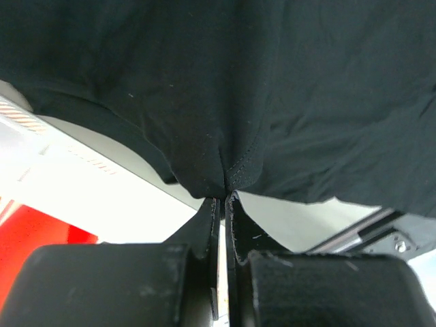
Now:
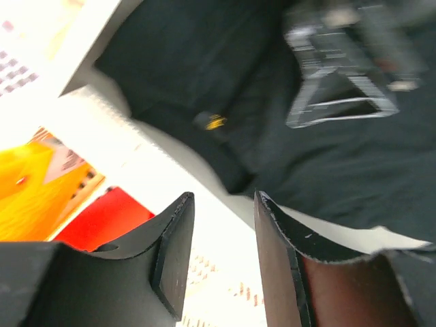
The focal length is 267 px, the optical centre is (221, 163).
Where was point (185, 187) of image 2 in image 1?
[115, 184]
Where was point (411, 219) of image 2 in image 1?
[363, 188]
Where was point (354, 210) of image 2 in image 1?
[304, 186]
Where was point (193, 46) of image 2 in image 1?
[81, 20]
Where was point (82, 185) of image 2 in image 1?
hidden
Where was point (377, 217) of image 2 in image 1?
[327, 190]
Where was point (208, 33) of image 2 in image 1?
[95, 0]
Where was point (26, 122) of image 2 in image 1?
out of view
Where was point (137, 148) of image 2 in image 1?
[45, 149]
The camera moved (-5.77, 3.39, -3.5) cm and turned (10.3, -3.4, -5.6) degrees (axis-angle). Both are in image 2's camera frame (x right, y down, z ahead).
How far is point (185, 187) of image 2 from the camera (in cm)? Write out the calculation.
Match in image 1: (115, 184)
Lens distortion: small
Corrected for the turn = (115, 184) rotated by (-10.3, 3.4, 5.6) degrees = (126, 223)
Parallax in x = 126 - 185 = -59 px
Pixels from centre = 126 - 221 = -95 px
Depth = (focal length * move right - pixels from centre * move ahead) / parallax = (267 * (-5.77) - (-95) * (-3.5)) / (-59) = (-1540.59 - 332.5) / (-59) = -1873.09 / (-59) = 31.7 cm
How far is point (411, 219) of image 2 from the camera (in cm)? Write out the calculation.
Match in image 1: (363, 188)
Lens distortion: small
Corrected for the turn = (363, 188) rotated by (-10.3, 3.4, 5.6) degrees = (384, 255)
Parallax in y = 255 - 219 = 36 px
Pixels from centre = 255 - 163 = 92 px
Depth = (focal length * move down - pixels from centre * move ahead) / parallax = (267 * 3.39 - 92 * (-3.5)) / 36 = (905.13 - (-322)) / 36 = 1227.13 / 36 = 34.1 cm
